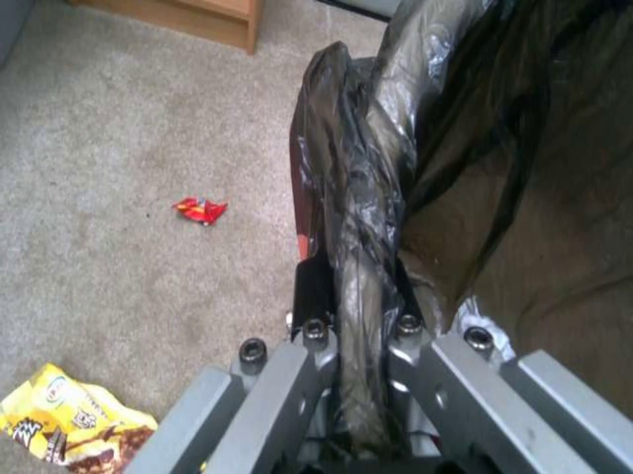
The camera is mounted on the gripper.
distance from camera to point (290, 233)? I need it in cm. 54.2 cm.
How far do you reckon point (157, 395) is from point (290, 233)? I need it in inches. 10.3 in.
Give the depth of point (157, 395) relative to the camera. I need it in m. 0.385 m.
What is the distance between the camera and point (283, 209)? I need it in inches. 22.1 in.
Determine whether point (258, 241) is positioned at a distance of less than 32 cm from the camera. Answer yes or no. No.
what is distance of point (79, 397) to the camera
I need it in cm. 35.7 cm.
